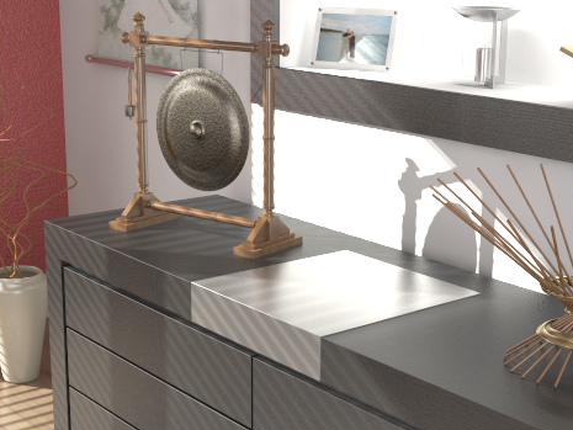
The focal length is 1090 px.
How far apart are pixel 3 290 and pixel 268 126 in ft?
3.84

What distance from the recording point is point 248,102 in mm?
2887

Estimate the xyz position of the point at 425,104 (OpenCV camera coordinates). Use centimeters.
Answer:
(30, -24, 234)

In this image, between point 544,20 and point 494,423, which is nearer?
point 494,423

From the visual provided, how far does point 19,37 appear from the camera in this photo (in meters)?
3.60

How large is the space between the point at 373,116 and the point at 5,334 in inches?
53.3

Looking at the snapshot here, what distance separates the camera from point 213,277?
2.18m

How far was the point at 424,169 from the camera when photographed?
2395 mm

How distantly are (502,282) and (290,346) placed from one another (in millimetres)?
496

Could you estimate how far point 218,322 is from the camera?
2095 mm

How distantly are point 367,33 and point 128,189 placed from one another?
3.66 ft

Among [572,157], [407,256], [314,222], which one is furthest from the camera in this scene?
[314,222]

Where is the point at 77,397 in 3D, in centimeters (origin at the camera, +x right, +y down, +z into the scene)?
(-50, 44, 265)

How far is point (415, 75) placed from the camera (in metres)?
2.59

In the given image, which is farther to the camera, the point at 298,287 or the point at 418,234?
the point at 418,234

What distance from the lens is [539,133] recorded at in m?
2.10

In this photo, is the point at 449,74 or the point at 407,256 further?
the point at 449,74

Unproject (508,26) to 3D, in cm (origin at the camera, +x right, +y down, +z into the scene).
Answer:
(51, -43, 247)

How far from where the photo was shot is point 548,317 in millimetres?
1953

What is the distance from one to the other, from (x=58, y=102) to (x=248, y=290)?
184 cm

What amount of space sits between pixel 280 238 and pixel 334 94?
0.39m

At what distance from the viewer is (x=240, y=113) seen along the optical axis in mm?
2384

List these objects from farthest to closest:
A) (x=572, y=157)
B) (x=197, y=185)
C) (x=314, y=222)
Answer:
(x=314, y=222) > (x=197, y=185) > (x=572, y=157)
